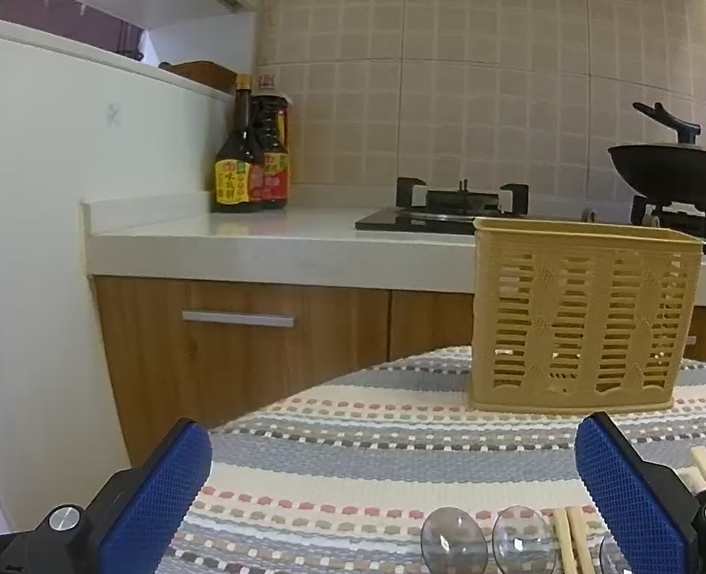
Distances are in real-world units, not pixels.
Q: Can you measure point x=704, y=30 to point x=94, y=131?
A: Roughly 1.362 m.
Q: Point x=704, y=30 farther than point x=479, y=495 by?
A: Point x=704, y=30 is farther by 0.538 m.
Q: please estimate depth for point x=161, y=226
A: About 0.594 m from the camera.
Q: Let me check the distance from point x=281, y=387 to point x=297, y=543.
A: They're about 0.323 m apart.
